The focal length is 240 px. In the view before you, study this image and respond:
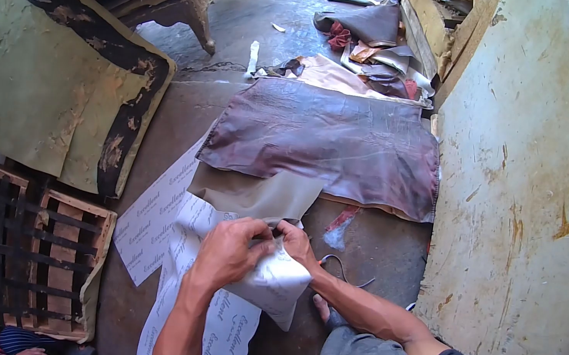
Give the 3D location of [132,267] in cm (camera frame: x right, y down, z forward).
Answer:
(-47.7, 28.9, 59.7)

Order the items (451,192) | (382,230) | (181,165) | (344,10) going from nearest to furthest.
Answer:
(451,192)
(382,230)
(181,165)
(344,10)

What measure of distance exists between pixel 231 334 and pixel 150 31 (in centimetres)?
178.9

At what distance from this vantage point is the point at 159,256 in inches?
23.84

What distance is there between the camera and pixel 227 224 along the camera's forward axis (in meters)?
0.323

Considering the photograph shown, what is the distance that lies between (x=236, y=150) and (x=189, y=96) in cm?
31.3

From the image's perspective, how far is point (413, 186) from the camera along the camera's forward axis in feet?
1.775

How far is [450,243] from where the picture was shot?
15.75 inches

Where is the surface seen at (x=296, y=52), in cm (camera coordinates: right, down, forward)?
(6.2, -55.0, 93.6)

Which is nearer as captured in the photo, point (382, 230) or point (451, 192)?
point (451, 192)

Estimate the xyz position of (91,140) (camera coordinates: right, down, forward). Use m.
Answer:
(-0.594, -0.120, 0.547)

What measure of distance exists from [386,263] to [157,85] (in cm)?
90.7

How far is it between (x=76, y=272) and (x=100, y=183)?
32.3cm

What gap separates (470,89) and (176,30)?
1.460 metres

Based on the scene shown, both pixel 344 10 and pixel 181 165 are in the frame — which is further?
pixel 344 10

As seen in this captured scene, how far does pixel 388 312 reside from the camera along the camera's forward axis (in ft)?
1.024

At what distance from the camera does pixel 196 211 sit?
519mm

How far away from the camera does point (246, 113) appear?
690 mm

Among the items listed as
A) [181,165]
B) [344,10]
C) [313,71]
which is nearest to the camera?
[181,165]

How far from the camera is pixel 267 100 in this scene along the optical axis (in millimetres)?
698

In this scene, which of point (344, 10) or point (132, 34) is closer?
point (132, 34)

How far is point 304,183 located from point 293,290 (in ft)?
0.944

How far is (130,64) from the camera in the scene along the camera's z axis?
0.608 metres
